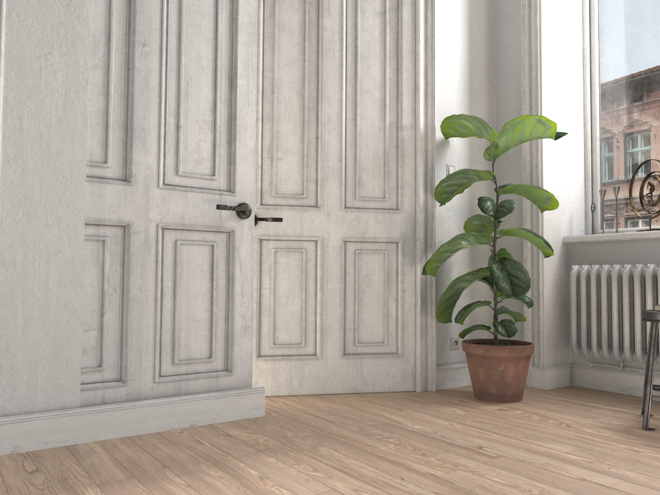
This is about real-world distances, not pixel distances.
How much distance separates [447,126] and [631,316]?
4.96 feet

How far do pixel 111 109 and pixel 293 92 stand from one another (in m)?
1.18

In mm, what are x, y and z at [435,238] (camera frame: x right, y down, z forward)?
(631, -82, 3423)

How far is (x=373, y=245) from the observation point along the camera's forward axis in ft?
11.1

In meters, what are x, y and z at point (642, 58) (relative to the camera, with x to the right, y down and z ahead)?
(1.95, -1.21, 3.57)

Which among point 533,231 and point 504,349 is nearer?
point 504,349

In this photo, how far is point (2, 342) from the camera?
7.05 ft

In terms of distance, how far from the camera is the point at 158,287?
2.51 metres

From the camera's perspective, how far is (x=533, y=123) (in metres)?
3.05

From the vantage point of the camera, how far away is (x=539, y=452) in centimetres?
219

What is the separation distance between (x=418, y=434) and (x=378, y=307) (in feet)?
3.42

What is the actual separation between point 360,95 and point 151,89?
4.35ft

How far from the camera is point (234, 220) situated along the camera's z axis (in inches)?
108

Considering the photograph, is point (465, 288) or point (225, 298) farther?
point (465, 288)

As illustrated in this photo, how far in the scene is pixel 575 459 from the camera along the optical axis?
212cm

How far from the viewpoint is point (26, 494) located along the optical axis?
5.70 feet

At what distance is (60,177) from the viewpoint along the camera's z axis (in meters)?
2.28

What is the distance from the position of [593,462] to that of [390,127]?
2116mm

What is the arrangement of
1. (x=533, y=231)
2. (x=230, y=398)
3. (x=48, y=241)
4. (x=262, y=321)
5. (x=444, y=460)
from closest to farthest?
(x=444, y=460) < (x=48, y=241) < (x=230, y=398) < (x=262, y=321) < (x=533, y=231)

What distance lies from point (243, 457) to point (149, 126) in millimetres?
1453

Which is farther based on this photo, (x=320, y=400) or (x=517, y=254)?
(x=517, y=254)

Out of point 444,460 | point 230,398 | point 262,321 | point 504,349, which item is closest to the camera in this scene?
point 444,460

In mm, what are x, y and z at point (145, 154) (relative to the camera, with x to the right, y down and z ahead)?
(-806, -430, 2505)
